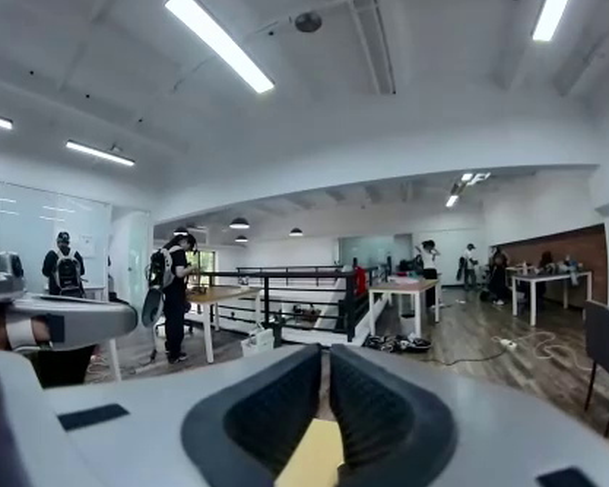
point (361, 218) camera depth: 6.211 metres.
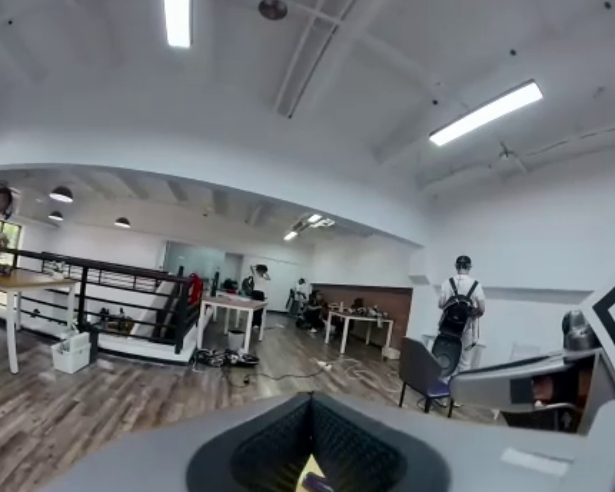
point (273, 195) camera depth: 2.953 metres.
